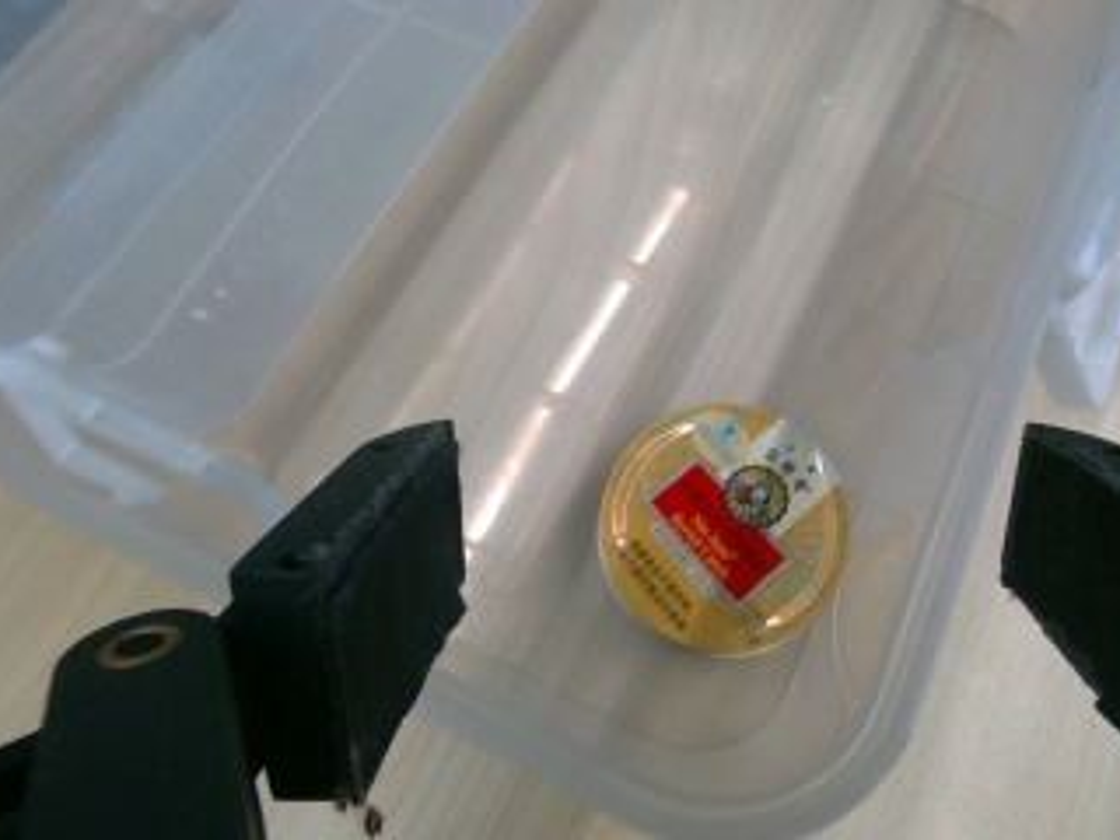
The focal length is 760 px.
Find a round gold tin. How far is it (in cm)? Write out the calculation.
Pixel: (722, 526)
Edge pixels: (600, 530), (848, 530)
Size in the image = 848 - 600 = 248 px
Physical size ≈ 6.8 cm
Depth = focal length * physical size / size in the image = 760 * 6.8 / 248 = 20.8 cm
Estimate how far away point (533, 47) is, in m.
0.304
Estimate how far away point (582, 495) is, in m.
0.240
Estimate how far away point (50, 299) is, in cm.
26.5
